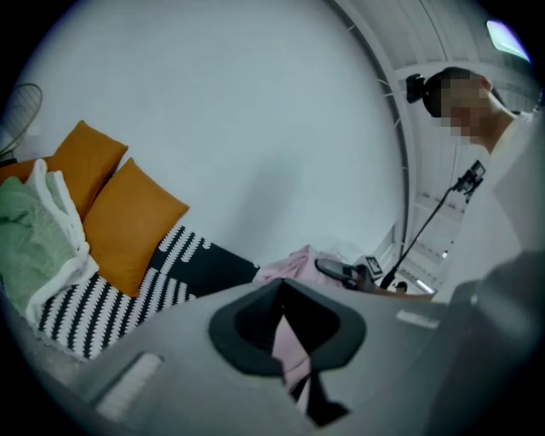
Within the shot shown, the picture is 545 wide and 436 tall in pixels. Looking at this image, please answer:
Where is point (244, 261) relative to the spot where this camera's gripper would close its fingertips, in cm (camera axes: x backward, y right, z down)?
(-89.3, -27.1, 31.5)

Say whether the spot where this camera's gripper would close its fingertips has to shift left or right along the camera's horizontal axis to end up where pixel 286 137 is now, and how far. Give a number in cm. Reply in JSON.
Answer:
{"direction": "right", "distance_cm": 5.8}

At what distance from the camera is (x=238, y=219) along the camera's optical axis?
2.890ft

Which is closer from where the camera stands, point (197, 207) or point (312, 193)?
point (197, 207)

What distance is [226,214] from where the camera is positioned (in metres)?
0.835

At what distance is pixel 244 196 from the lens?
2.755 feet

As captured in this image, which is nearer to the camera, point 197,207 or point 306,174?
point 197,207

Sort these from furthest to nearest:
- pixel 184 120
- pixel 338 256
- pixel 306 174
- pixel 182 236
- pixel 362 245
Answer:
pixel 362 245, pixel 338 256, pixel 306 174, pixel 182 236, pixel 184 120

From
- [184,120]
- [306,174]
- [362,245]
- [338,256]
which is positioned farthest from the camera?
[362,245]

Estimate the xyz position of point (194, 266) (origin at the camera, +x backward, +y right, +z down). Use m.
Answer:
(-0.772, -0.574, 0.342)

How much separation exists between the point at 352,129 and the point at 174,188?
1.519 meters

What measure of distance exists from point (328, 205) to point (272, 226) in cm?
57.3

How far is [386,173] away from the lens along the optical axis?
4.635 ft

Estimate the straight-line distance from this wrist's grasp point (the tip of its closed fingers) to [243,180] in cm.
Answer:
78.2

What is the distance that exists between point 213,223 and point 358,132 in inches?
60.45

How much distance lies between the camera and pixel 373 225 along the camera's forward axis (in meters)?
1.715

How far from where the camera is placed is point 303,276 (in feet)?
0.802

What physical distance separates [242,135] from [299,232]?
0.887m

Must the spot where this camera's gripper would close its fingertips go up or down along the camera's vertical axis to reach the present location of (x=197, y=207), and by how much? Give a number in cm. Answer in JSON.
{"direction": "up", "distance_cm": 11.6}

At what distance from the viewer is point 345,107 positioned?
0.854 m

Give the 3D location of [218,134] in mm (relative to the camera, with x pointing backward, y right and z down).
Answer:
(-632, -340, -485)

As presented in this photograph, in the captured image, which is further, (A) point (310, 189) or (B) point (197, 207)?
(A) point (310, 189)

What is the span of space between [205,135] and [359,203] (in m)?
1.611

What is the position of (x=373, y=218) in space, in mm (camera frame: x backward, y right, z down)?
(-1639, 1428, 19)

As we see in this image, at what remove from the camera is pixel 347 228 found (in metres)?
1.424

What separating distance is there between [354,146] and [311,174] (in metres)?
0.599

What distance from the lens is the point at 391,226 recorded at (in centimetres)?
216.0
